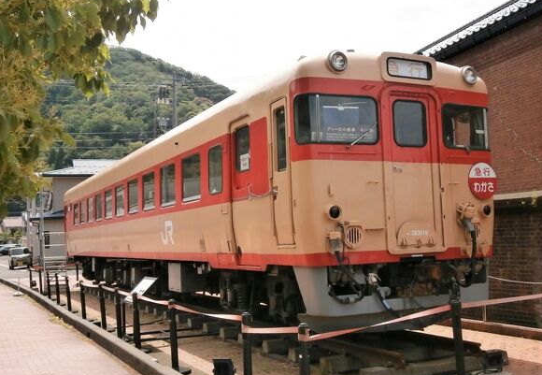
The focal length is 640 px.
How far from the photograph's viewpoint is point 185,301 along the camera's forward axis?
44.1ft

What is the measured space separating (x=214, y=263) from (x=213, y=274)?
65.8 inches

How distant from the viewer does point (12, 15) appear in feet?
13.7

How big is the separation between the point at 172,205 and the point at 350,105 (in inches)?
198

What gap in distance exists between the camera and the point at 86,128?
6406 centimetres

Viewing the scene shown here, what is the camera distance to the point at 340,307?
671cm

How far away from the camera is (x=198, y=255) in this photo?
10036 mm

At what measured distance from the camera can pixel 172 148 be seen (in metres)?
11.4

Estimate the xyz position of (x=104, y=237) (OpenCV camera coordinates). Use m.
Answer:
(-4.47, 1.33, 17.18)

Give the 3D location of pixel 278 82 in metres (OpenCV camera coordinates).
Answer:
(0.08, -1.21, 7.42)

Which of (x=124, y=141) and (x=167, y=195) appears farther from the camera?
(x=124, y=141)

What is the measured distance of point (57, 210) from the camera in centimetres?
3927

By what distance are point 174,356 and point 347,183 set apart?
114 inches

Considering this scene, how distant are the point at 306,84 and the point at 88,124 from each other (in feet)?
198

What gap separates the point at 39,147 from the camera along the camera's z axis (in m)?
4.63

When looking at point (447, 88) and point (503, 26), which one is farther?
point (503, 26)

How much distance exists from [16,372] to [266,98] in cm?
487

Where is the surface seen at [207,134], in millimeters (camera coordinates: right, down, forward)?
(-948, -801, 9624)

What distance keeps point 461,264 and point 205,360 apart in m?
3.61

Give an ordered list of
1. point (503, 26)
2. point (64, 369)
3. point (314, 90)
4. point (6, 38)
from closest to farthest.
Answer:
point (6, 38) → point (314, 90) → point (64, 369) → point (503, 26)

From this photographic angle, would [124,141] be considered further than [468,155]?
Yes

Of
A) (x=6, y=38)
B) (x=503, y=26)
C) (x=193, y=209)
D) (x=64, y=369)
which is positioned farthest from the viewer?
(x=503, y=26)

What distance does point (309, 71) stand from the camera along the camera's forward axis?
6999 mm
